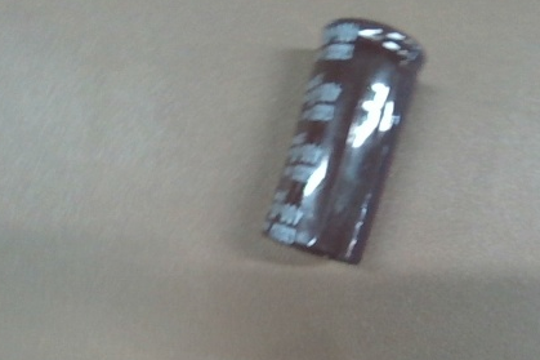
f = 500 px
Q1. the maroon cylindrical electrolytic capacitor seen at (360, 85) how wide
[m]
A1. Approx. 0.026 metres.

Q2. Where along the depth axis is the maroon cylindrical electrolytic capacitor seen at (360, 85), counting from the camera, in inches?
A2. Approx. 5.0 inches.

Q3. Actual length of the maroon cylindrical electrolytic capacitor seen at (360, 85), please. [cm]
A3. Approx. 6.0 centimetres.

